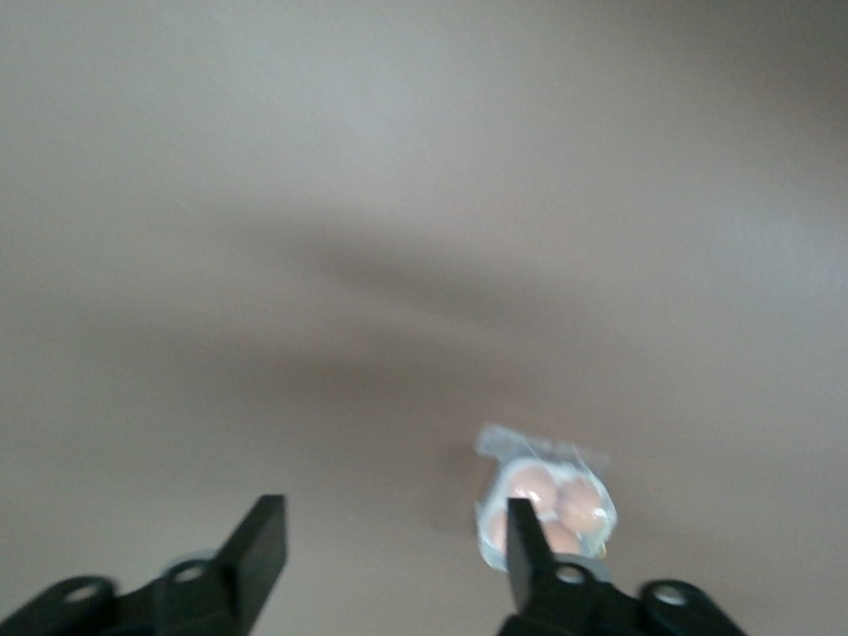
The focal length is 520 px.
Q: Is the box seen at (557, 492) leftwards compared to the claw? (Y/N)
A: N.
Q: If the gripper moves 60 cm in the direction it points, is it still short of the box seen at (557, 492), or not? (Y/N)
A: N.
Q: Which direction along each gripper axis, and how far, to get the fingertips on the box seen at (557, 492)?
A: Right: 12.3 cm, then down: 11.0 cm, then forward: 27.6 cm.
